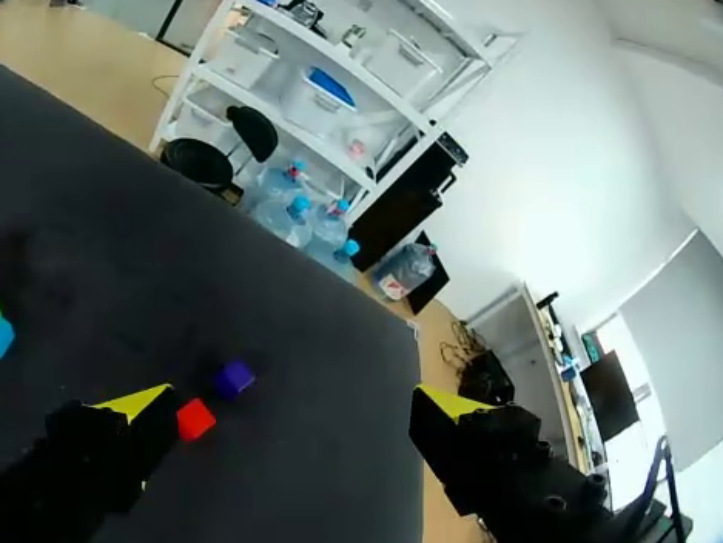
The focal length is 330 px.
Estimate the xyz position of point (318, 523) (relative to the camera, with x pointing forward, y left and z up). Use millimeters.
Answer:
(287, 35, -286)

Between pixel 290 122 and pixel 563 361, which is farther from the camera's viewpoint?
pixel 563 361

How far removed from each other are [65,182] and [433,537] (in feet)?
6.921

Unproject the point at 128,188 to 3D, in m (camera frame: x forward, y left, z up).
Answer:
(0.361, 0.321, 0.120)

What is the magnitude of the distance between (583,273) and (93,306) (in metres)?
3.093

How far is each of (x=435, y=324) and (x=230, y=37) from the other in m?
2.289

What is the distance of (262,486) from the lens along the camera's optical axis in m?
0.276

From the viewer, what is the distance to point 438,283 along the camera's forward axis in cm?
208.8

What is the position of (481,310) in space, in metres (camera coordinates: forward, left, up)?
(2.730, -1.069, -0.337)

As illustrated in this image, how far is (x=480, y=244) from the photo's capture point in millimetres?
2357

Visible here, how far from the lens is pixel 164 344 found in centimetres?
29.2

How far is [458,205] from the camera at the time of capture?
7.229 ft

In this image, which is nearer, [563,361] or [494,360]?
[563,361]

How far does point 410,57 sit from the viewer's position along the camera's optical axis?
1170mm

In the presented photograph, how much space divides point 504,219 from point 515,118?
2.429 ft

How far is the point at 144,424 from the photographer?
0.222ft

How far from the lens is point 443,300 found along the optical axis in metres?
2.706

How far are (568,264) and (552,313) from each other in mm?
428

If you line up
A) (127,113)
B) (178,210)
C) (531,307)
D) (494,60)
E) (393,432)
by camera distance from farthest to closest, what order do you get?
(531,307) > (127,113) > (494,60) > (393,432) > (178,210)

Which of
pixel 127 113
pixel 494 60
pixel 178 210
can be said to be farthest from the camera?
pixel 127 113

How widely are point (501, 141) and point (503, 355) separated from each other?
6.848 feet

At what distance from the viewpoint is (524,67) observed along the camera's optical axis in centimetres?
159.9

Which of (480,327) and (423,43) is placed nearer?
(423,43)
